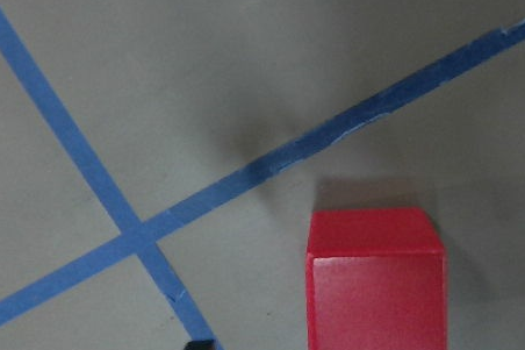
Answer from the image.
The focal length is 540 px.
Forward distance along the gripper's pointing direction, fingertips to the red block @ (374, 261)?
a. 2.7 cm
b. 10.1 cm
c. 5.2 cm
a.
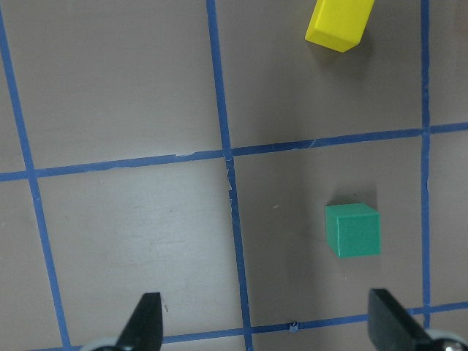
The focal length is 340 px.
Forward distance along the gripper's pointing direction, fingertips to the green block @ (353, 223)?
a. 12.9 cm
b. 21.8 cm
b.
